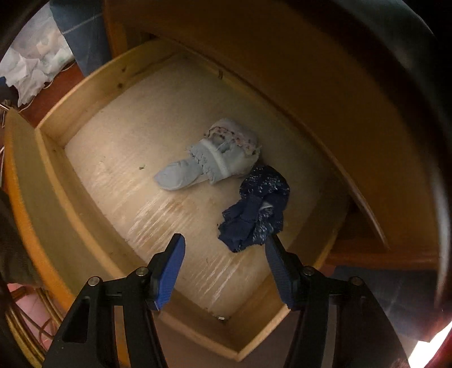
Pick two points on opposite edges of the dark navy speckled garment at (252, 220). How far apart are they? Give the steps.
True size ≈ 10.0 cm
Edges: (232, 251), (282, 175)
Size in pixels = √((282 - 232)² + (251 - 175)²) = 91 px
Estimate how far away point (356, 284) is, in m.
0.055
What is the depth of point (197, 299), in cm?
17.6
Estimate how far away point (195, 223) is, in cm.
19.7
